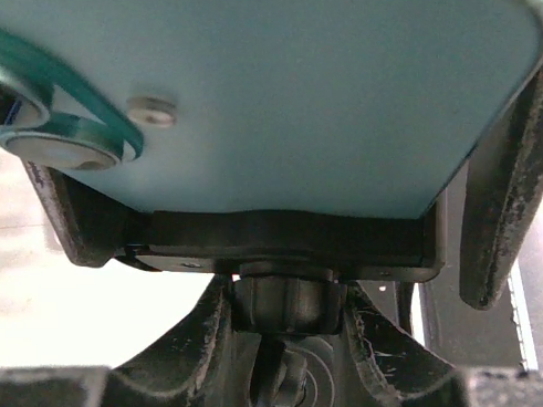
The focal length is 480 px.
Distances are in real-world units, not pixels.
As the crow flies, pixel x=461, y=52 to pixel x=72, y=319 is 0.32 meters.
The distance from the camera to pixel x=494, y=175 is 0.08 meters.
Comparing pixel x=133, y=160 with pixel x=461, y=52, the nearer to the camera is pixel x=461, y=52.
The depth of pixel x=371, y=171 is 0.09 meters.
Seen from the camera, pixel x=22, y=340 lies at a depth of 0.31 meters.
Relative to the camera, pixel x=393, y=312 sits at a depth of 0.31 meters.
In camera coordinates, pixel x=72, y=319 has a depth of 0.32 meters.
